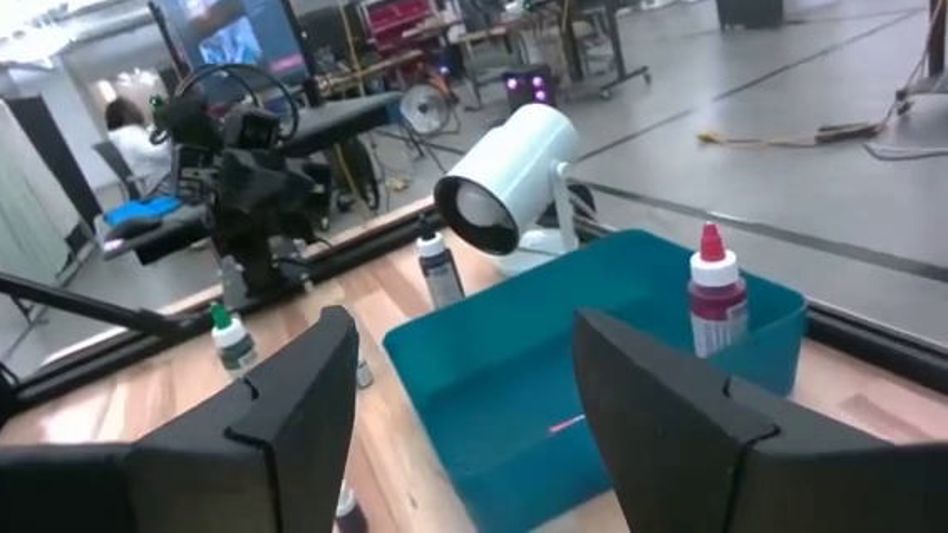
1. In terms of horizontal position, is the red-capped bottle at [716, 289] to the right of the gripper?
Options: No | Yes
Yes
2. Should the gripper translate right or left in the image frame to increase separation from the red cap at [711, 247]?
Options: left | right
left
